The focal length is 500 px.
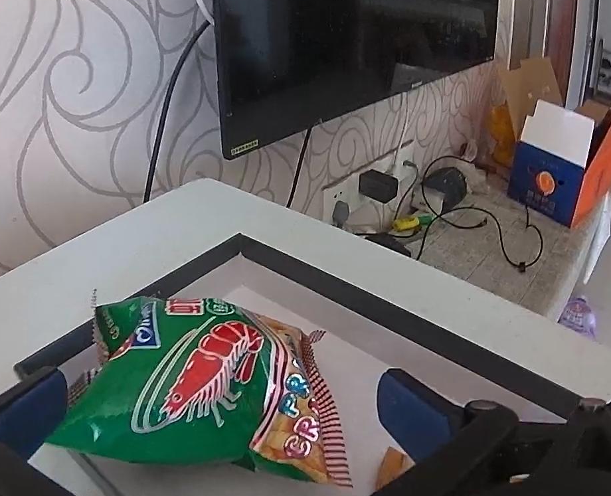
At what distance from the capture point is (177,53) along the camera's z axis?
54.2 cm

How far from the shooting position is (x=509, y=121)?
1.352 m

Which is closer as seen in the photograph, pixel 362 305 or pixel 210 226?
pixel 362 305

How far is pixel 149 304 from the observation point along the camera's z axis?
0.671 ft

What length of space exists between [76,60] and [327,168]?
51.1cm

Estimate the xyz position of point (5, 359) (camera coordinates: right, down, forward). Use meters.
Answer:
(-0.194, 0.074, 0.276)

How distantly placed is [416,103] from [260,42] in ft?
2.124

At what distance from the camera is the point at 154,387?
17.7cm

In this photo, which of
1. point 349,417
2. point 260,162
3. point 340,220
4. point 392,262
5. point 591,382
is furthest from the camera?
point 340,220

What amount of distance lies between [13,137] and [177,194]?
0.179m

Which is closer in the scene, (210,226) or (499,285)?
(210,226)

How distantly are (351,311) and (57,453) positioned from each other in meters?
0.186

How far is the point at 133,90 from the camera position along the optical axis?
51.5 centimetres

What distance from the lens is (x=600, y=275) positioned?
192.4 cm

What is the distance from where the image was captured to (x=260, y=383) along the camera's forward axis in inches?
7.62

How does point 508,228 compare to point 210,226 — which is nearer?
point 210,226

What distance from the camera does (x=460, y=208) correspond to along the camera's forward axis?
1.214 metres

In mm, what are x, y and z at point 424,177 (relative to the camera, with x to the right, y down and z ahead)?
(304, -176, 1223)

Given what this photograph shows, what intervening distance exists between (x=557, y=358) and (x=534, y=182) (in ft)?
3.479

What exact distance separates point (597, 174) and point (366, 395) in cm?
122.1

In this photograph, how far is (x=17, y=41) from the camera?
38.5 cm

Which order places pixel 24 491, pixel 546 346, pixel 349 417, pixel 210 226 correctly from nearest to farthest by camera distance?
pixel 24 491 → pixel 349 417 → pixel 546 346 → pixel 210 226

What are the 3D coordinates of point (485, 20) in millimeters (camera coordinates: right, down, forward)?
(452, -539, 1051)
